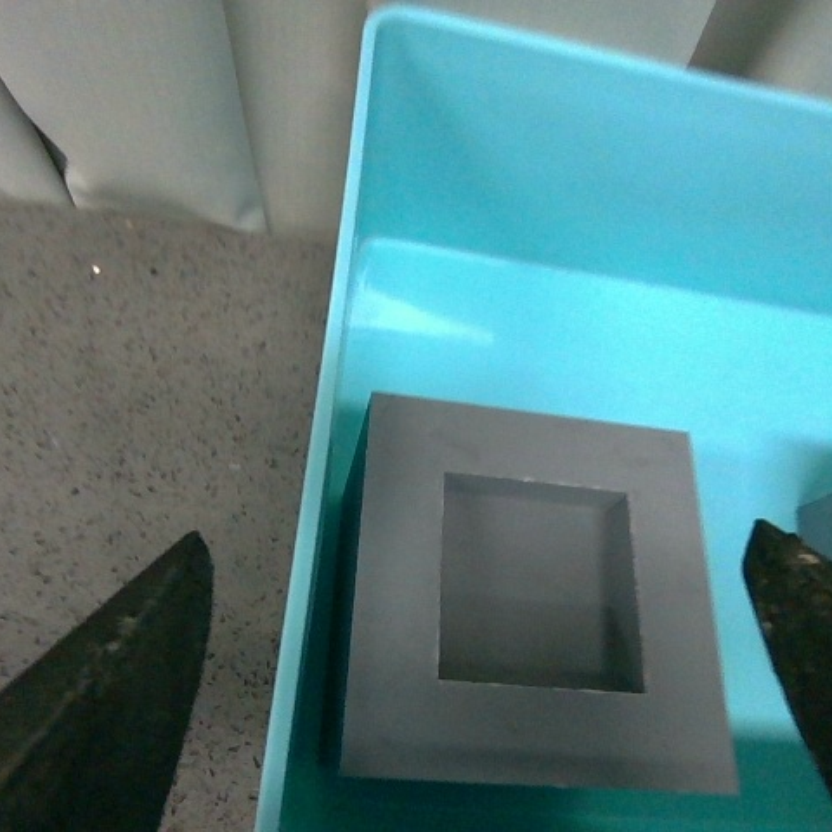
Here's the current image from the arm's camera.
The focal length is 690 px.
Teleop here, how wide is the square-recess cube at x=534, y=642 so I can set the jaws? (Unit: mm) 88 millimeters
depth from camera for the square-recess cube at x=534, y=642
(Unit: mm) 165 millimeters
